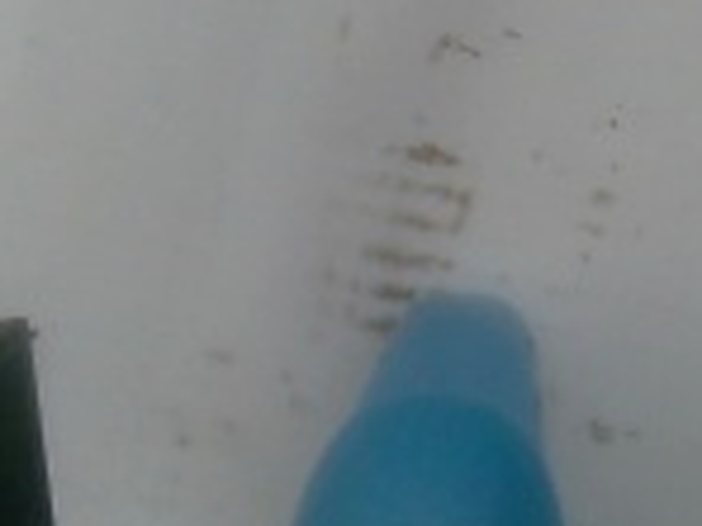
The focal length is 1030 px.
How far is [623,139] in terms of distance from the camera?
311mm

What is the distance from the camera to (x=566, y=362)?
0.321 meters

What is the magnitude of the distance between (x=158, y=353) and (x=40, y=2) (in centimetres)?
11.8

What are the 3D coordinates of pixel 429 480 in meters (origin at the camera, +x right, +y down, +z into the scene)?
(0.014, 0.038, 0.175)

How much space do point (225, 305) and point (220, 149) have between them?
5.0 cm

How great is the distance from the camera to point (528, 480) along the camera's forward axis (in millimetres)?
182

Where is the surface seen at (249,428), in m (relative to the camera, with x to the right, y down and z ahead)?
(-0.033, 0.055, 0.337)

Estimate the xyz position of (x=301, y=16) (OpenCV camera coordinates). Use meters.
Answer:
(-0.015, -0.076, 0.321)

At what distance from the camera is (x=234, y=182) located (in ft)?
1.081

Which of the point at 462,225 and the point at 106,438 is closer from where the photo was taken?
the point at 462,225

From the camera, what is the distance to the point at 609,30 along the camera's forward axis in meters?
0.308

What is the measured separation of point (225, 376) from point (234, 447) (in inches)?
0.95

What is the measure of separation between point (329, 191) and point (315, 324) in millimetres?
43

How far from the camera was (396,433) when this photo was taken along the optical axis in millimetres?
187

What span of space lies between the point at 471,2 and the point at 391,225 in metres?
0.072

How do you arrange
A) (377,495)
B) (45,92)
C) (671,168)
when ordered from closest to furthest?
(377,495)
(671,168)
(45,92)

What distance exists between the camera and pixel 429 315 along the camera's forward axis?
0.300 m

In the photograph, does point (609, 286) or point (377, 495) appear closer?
point (377, 495)

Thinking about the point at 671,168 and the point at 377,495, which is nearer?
the point at 377,495

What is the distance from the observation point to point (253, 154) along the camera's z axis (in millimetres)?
328

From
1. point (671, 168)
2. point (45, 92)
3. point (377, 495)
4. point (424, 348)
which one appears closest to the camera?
point (377, 495)

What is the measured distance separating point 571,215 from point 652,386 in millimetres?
59

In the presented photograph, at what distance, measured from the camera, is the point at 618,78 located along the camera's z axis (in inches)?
12.19
